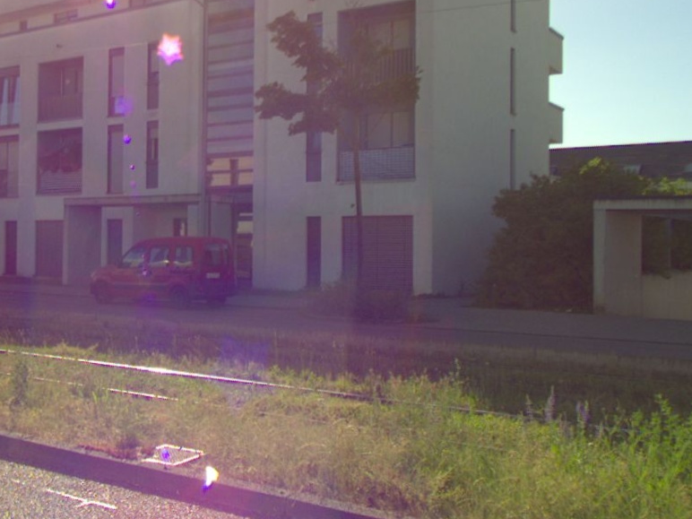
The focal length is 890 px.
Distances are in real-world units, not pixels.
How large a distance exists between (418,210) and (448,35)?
527cm

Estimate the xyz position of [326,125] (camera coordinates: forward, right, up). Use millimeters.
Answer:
(20143, -451, 2893)

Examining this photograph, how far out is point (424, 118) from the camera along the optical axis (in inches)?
1054

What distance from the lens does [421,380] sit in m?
10.2

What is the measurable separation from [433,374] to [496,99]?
72.4ft

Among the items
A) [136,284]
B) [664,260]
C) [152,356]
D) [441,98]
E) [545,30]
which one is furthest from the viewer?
[545,30]

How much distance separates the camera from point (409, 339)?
50.2ft

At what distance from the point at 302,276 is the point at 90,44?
12361 mm

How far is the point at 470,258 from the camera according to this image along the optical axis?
96.5 ft

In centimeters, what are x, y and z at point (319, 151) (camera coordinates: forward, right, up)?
(2846, -86, 328)

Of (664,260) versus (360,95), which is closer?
(360,95)

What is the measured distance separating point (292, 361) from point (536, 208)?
1419 cm

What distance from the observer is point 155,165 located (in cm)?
3114

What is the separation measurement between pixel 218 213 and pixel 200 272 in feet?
19.3

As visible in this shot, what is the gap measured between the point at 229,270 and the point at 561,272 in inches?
314

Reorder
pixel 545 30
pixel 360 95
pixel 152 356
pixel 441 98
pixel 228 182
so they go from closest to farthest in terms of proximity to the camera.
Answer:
pixel 152 356, pixel 360 95, pixel 441 98, pixel 228 182, pixel 545 30

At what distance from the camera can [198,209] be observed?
30.3 m

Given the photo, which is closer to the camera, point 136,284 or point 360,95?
point 360,95

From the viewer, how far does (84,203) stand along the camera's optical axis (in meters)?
28.4

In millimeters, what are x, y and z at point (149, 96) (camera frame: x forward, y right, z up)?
(31235, -6915, 5673)

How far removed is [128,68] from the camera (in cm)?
3163

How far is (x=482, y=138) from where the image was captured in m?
30.5

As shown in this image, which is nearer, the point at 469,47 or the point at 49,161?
the point at 469,47
